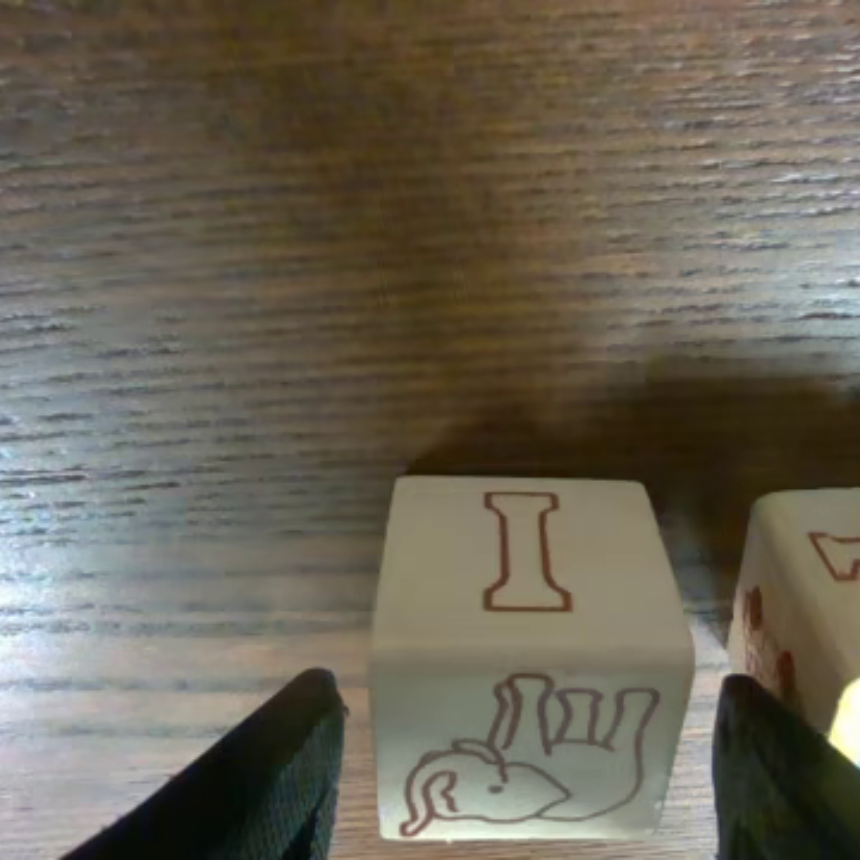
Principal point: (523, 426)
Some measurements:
Please provide the camera-relative position of the faint drawing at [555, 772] as an (x, y, z) triple in meters, using the convention x right, y forward, z up. -> (0.003, 0.078, -0.035)
